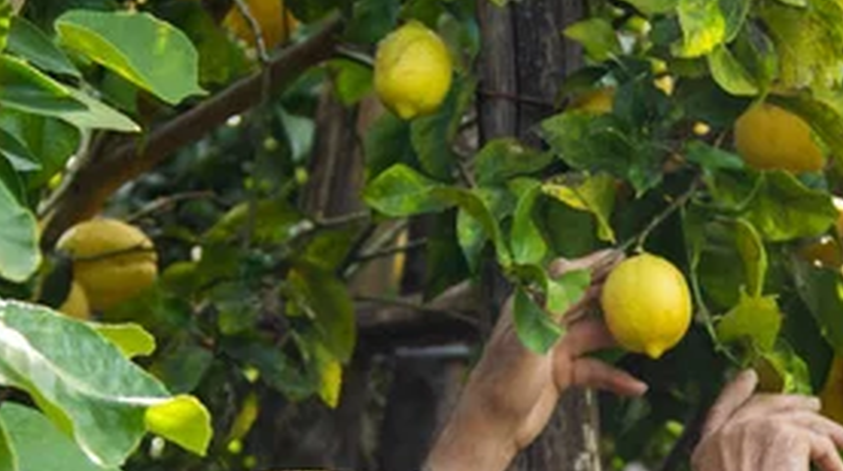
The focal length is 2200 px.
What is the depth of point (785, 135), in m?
1.73
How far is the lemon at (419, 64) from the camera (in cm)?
180.9
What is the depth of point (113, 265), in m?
2.43
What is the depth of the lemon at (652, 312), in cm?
168.5
